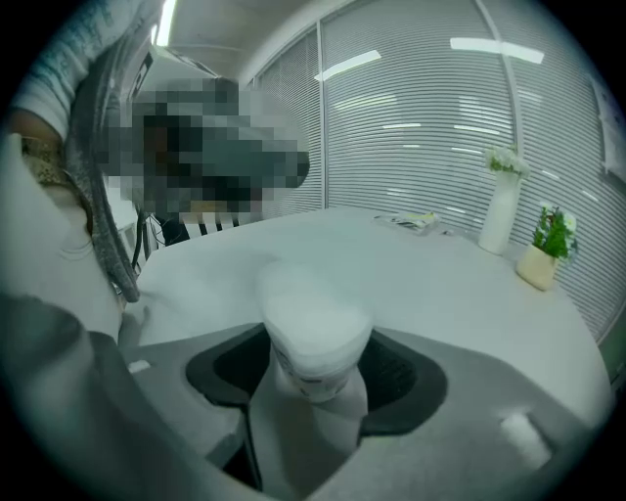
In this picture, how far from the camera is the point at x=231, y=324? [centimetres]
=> Roughly 15 cm.
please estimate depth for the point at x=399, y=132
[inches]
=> 23 in or so.
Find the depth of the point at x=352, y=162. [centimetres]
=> Close to 85 cm.
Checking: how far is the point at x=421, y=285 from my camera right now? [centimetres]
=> Approximately 20 cm.
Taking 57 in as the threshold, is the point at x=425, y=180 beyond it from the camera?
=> no
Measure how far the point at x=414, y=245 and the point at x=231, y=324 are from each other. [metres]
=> My estimate is 0.41 m.
